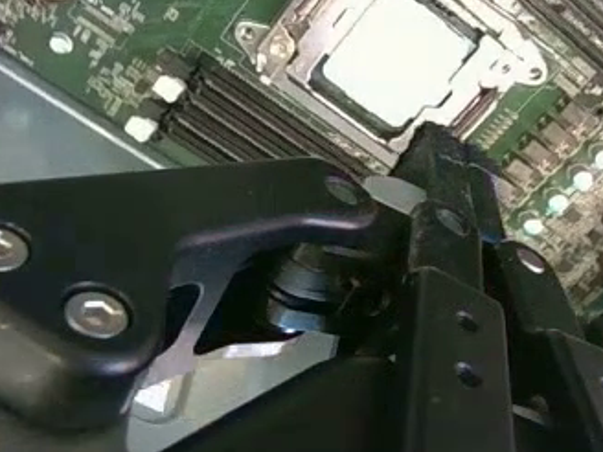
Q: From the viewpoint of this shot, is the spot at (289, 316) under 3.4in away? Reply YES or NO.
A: NO
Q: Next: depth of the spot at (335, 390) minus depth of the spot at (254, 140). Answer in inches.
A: -8.4in
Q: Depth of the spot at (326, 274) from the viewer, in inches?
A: 4.3in
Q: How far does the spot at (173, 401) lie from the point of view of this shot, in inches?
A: 8.4in
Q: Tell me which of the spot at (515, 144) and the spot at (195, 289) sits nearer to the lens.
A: the spot at (195, 289)
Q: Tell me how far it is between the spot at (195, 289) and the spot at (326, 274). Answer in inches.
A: 0.8in
